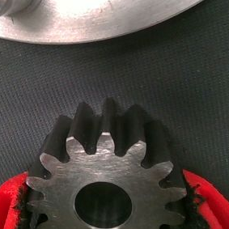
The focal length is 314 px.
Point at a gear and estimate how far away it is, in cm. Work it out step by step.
Location: (104, 205)
Endpoints: (31, 211), (171, 161)
Size in the image = √((171 − 31)² + (211 − 161)²) = 149 px
Real size ≈ 3.9 cm
Distance = focal length × real size ÷ size in the image = 314 × 3.9 ÷ 149 = 8.2 cm
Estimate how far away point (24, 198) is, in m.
0.084
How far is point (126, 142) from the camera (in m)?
0.078
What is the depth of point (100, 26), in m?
0.080
